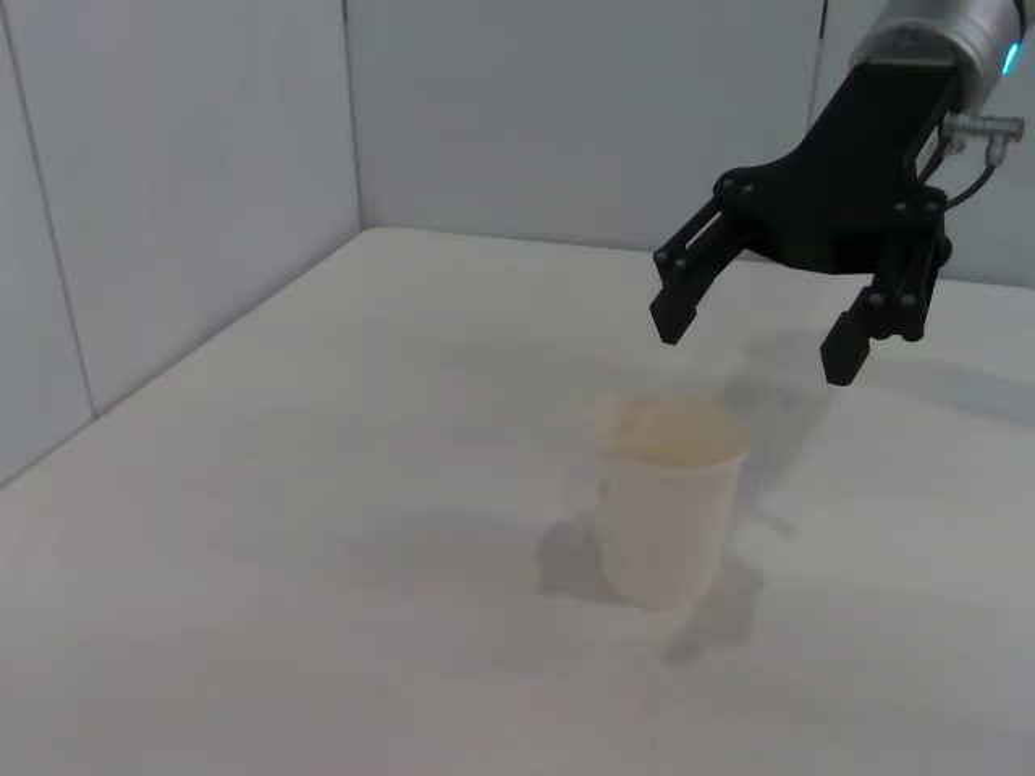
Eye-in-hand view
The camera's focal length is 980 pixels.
To fit around the white paper cup at [667, 510], the fingers should spread 5.9 cm.
From where the picture was taken, the white paper cup at [667, 510] is about 42.4 cm away.
